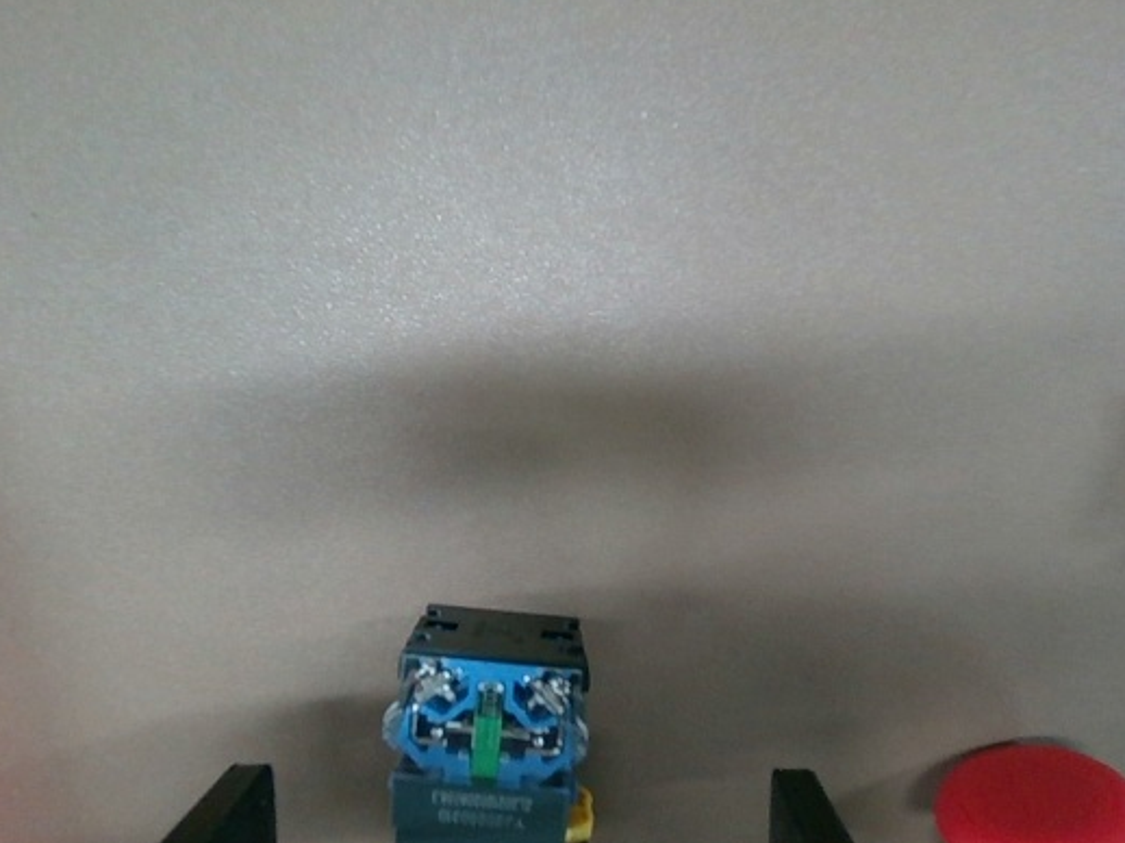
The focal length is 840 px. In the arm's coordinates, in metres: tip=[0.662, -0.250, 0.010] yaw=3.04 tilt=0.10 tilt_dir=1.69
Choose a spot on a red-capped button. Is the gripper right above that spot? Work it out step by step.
Red-capped button: pixel (491, 750)
Where the gripper would land: (525, 786)
Gap right in the image ~ -0.005 m
Gap up in the image ~ 0.014 m
Image right, in the arm's axes = (cos(yaw), sin(yaw)) = (cos(3.04), sin(3.04)) = (-0.995, 0.101)
Image up, in the arm's axes = (-sin(yaw), cos(yaw)) = (-0.101, -0.995)
Move = gap right * image right + gap up * image up = -0.005 * (-0.995, 0.101) + 0.014 * (-0.101, -0.995) = (0.004, -0.014) m
Goal = tip + move = (0.662, -0.250) + (0.004, -0.014) = (0.666, -0.264) m
Distance to move = sqrt(0.004**2 + (-0.014)**2) = 0.015 m
Lined up (within 0.02 m)? 0.015 < 0.02, so yes
